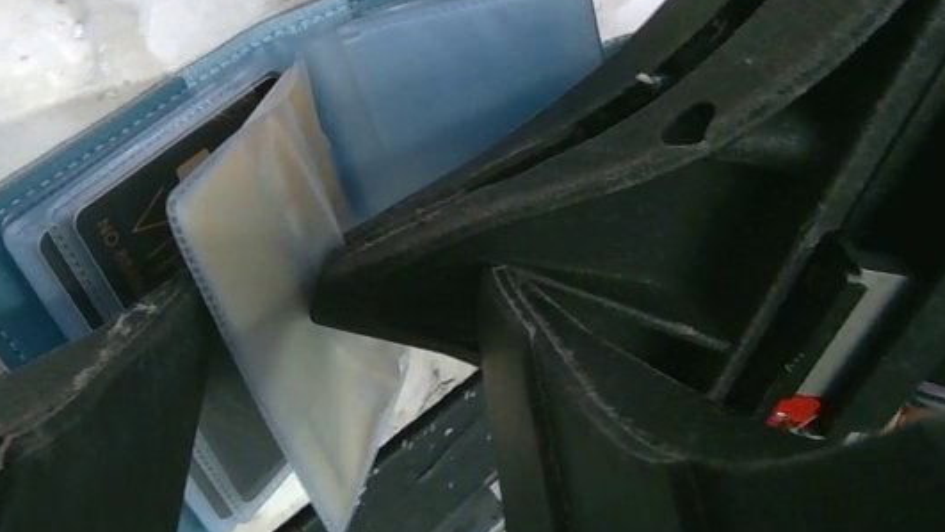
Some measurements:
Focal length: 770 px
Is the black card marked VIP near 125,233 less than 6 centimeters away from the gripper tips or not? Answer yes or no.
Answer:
Yes.
